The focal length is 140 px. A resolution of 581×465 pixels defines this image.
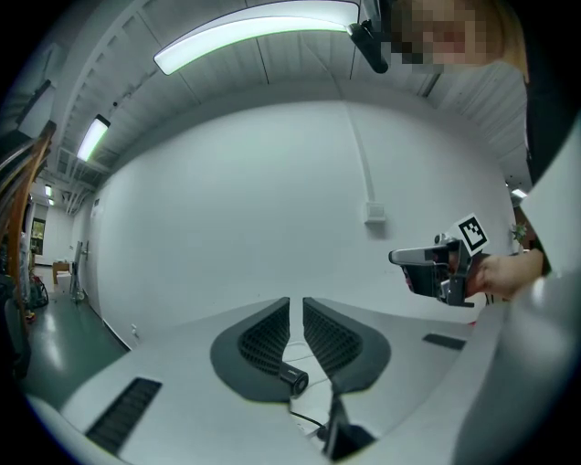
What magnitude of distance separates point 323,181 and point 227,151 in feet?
2.052

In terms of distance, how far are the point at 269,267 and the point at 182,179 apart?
855 millimetres

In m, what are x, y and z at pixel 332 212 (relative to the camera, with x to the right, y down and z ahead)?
(0.192, -0.091, 0.604)

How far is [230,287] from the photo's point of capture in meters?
0.612

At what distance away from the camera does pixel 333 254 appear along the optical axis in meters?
0.574

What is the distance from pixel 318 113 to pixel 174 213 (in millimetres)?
1128

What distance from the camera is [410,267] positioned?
0.700 ft

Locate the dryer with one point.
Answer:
(291, 378)

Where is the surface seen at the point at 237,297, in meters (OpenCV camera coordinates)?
(-0.251, 0.311, 0.600)

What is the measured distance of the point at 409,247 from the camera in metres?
0.532

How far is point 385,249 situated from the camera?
54.7cm

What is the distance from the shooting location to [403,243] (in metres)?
0.539

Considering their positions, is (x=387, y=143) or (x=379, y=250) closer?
(x=379, y=250)

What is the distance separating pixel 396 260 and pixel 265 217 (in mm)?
547

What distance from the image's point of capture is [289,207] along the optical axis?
635 millimetres

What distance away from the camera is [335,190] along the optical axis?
0.619m

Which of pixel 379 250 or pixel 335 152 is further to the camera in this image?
pixel 335 152

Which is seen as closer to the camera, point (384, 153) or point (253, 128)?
point (384, 153)
